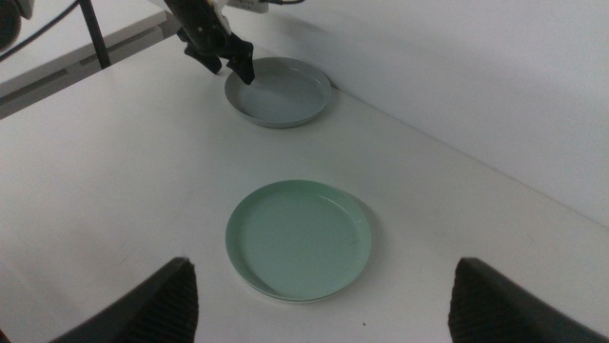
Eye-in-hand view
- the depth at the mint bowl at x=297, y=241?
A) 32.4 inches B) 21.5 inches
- B) 21.5 inches
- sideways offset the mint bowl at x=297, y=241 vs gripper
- 0.6 inches left
